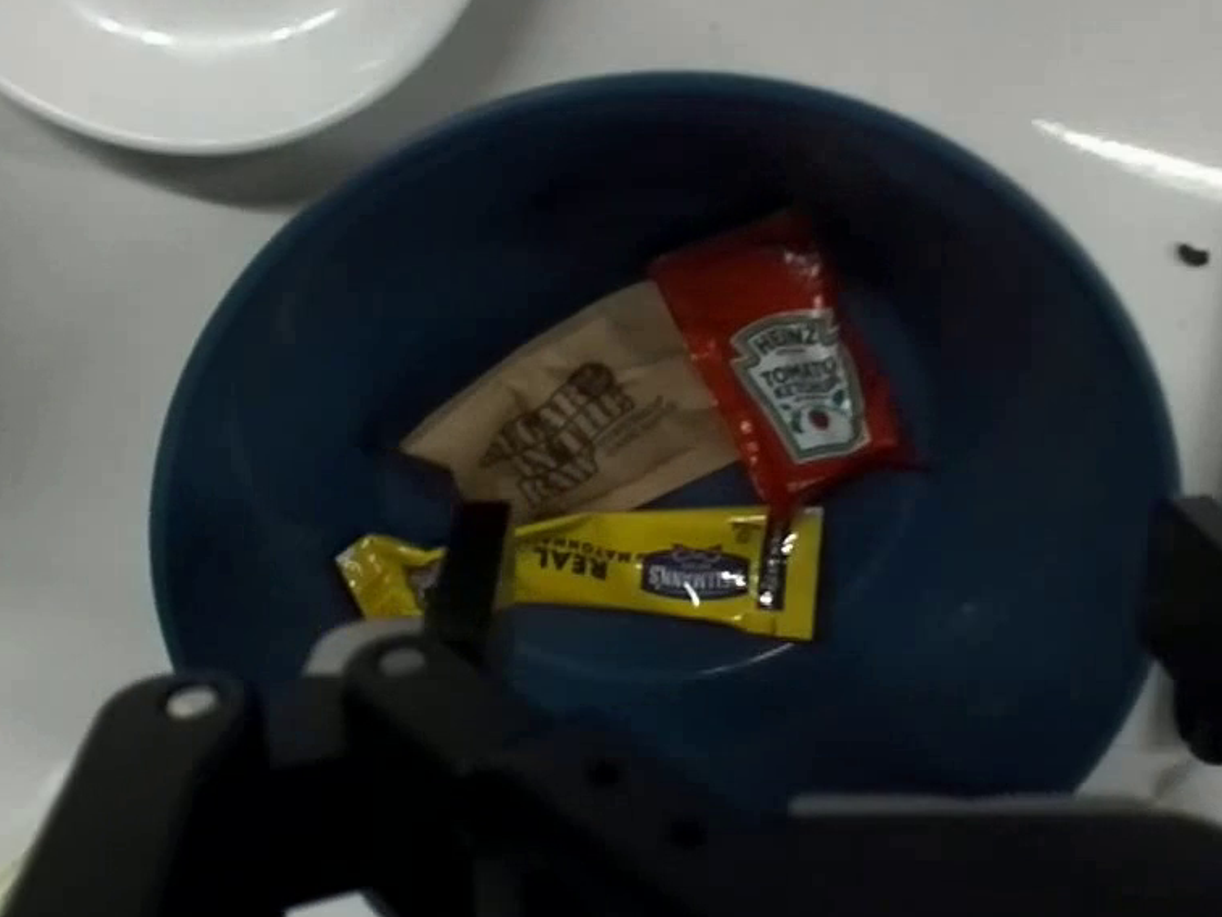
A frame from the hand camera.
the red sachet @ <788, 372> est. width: 0.028m
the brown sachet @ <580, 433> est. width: 0.054m
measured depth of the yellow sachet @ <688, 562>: 0.249m
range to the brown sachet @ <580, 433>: 0.240m
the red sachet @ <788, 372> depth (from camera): 0.236m
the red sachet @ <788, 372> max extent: 0.057m
